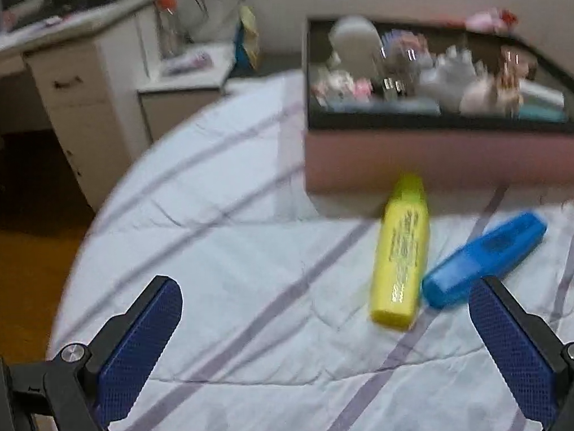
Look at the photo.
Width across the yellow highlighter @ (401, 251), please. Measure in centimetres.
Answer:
2.8
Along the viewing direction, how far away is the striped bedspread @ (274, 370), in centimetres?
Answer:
13.4
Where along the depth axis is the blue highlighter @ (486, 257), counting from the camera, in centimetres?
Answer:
16.9
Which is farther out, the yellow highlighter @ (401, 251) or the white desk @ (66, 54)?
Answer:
white desk
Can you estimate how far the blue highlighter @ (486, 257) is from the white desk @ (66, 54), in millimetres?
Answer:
1070
